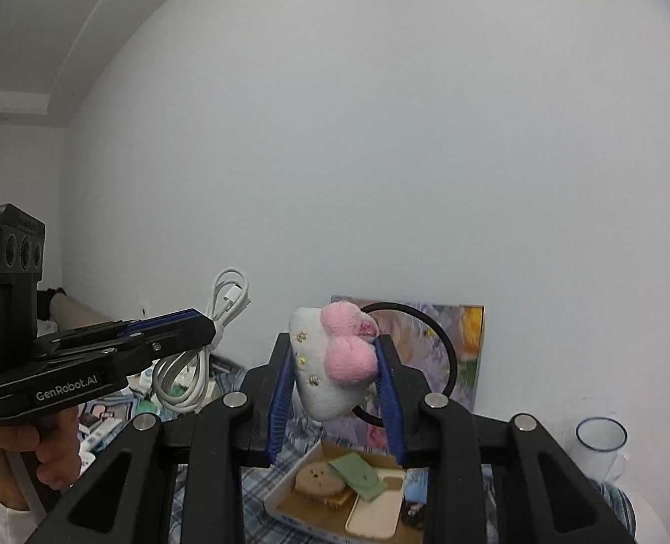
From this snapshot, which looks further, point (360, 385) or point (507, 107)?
point (507, 107)

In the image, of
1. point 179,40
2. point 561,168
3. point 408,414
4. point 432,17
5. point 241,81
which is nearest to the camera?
point 408,414

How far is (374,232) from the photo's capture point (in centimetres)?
56.7

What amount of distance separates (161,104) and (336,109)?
0.772m

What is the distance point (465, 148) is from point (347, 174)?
0.768 ft

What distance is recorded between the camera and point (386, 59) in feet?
1.669

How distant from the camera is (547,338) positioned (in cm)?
43.0

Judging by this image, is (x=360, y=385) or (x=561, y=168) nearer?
(x=360, y=385)

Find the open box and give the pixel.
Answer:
(332, 523)

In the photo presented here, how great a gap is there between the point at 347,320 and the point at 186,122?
984 mm

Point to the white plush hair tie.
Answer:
(327, 374)

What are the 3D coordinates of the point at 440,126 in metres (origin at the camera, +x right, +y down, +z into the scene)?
(0.192, -0.261, 0.485)

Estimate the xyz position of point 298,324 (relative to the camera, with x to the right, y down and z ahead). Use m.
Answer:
(-0.014, 0.020, 0.114)

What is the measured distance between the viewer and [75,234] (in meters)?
1.489

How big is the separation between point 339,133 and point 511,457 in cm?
61.8

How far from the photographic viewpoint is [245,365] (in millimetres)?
764

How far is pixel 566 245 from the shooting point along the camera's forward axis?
15.85 inches

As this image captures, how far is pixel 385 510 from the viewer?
0.355m

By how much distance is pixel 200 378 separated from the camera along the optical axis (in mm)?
162
